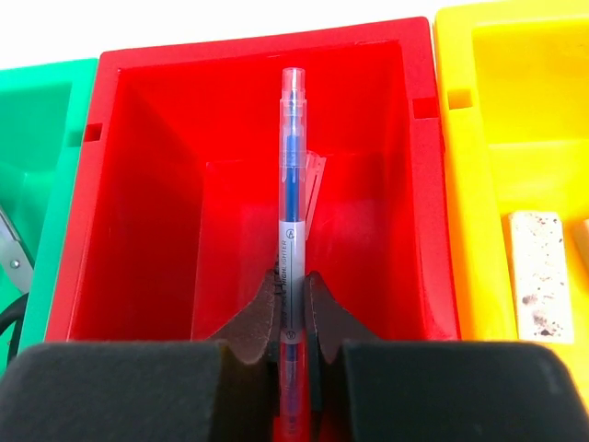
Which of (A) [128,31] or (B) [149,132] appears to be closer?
(B) [149,132]

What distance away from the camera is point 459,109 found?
3.85 inches

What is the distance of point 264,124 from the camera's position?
0.154 m

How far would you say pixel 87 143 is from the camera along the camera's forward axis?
117mm

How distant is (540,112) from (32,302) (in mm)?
196

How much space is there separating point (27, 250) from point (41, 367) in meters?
0.178

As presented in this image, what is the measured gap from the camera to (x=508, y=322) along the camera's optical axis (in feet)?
0.272

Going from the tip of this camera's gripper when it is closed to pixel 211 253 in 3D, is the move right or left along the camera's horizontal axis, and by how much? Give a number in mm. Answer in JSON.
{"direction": "left", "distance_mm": 41}

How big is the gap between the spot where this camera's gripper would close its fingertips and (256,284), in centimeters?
2.7

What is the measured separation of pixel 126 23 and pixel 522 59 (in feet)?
0.793

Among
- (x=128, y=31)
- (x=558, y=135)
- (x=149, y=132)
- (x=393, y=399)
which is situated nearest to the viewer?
(x=393, y=399)

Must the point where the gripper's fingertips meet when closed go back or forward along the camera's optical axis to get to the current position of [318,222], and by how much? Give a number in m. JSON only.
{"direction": "forward", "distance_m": 0.022}

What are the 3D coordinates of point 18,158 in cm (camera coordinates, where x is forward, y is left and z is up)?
(18.1, 14.2, 3.3)

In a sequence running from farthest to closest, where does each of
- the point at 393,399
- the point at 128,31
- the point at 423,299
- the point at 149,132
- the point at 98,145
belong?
1. the point at 128,31
2. the point at 149,132
3. the point at 98,145
4. the point at 423,299
5. the point at 393,399

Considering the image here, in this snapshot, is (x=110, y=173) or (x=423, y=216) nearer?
(x=423, y=216)

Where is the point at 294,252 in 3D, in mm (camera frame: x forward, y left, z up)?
(122, 2, -10)

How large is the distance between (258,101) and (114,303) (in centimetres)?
8.8

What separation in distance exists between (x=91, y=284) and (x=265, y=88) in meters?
0.088

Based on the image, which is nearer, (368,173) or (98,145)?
(98,145)

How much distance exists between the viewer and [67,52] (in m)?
0.245

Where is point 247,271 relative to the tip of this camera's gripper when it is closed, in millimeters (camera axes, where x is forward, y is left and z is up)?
(22, 22, 1)

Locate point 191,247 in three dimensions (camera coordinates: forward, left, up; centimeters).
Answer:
(17.1, 5.1, -1.1)

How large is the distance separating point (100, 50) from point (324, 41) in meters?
0.198

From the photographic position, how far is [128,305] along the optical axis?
12.5cm

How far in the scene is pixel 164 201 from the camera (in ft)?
0.488

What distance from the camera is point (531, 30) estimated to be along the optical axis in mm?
108

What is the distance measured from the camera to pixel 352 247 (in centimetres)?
16.5
